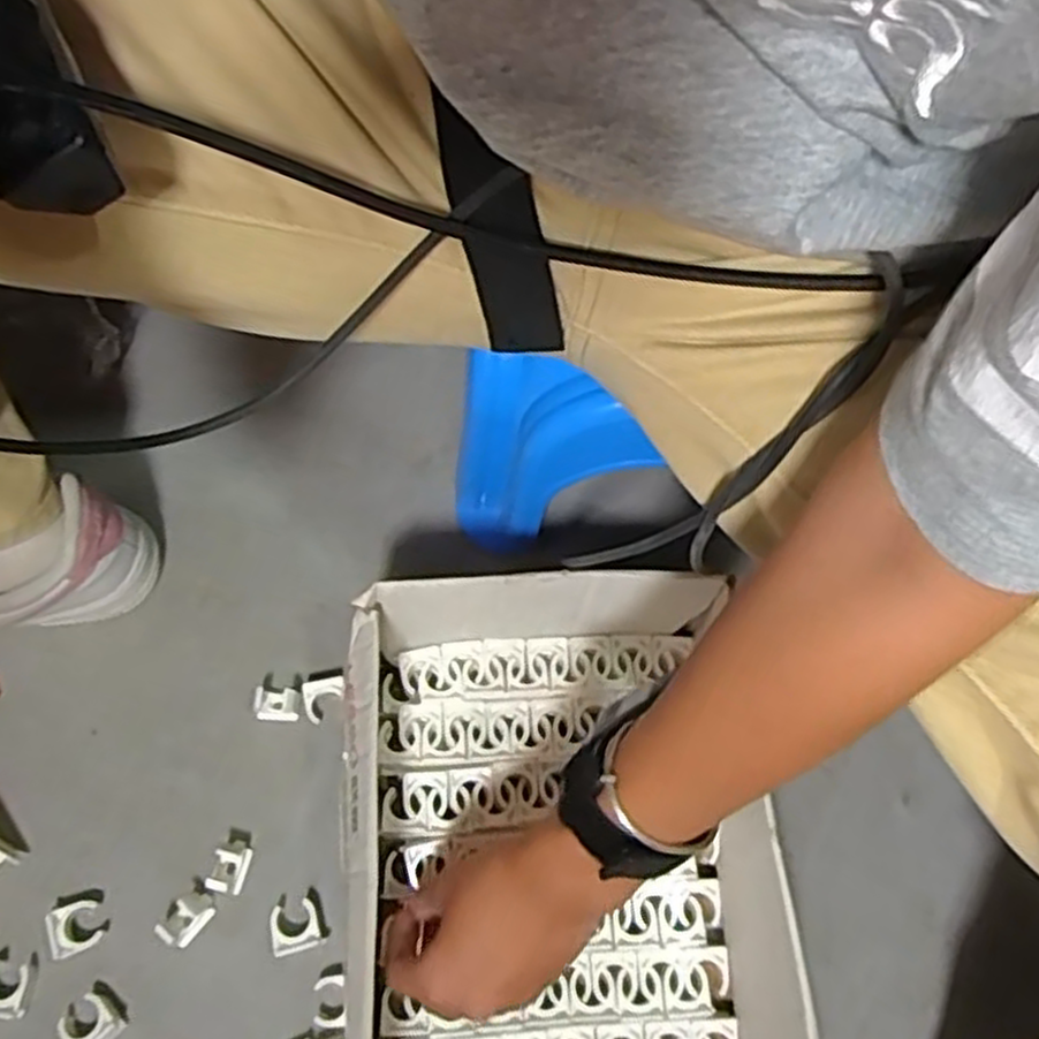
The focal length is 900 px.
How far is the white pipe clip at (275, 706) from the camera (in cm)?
56.5
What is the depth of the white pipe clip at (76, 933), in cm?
50.8
